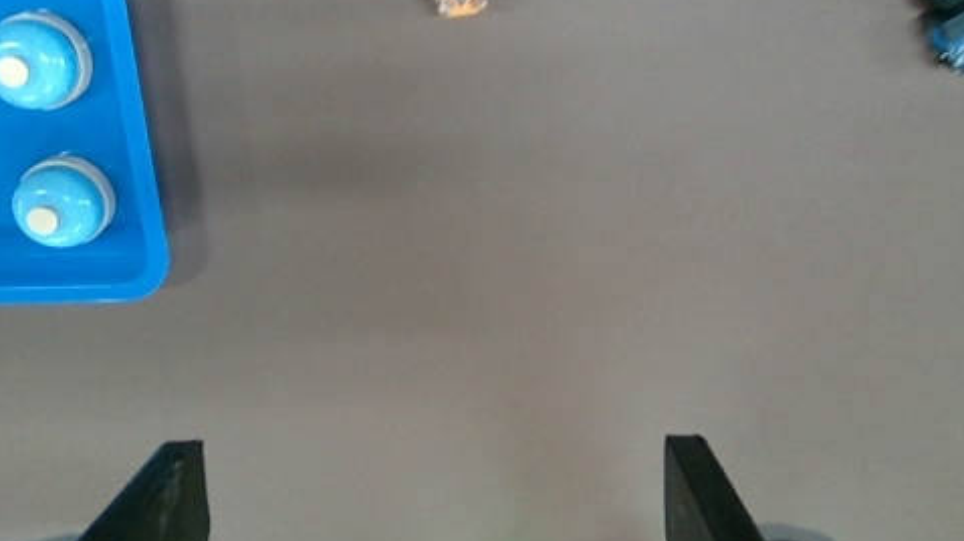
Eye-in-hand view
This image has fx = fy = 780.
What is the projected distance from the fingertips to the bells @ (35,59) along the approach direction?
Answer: 34.2 centimeters
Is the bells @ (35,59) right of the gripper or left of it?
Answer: left
